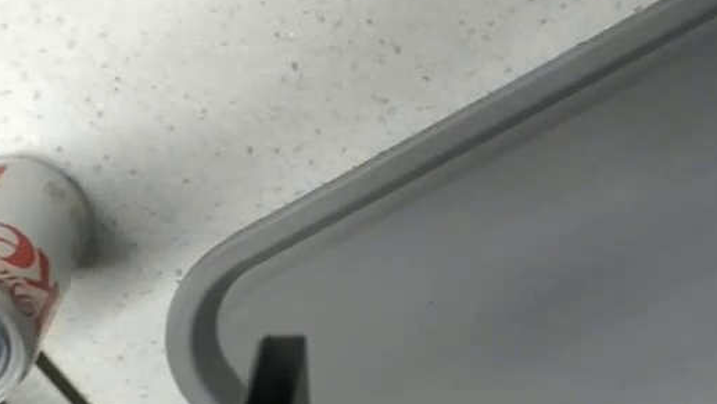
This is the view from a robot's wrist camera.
Input: In this photo, does the grey tray at 673,183 lie less than 21 cm from the point the shot was taken from? (Y/N)
Output: N
Input: Depth reading at the spot at pixel 497,183, in cm? Round it.
Output: About 42 cm from the camera.
Input: how far away is the spot at pixel 422,185 from the camera in this shot
I need it in cm. Round it.
Output: Its depth is about 42 cm.
